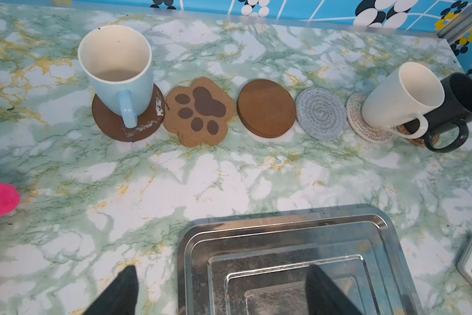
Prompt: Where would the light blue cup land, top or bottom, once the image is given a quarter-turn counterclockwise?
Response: bottom

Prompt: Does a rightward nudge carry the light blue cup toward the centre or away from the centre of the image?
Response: toward the centre

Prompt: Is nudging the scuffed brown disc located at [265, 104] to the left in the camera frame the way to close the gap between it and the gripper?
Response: yes

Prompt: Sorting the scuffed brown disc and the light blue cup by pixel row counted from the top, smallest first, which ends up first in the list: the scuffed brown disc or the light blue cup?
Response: the light blue cup

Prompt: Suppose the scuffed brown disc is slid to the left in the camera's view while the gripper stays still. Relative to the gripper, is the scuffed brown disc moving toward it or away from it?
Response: toward it

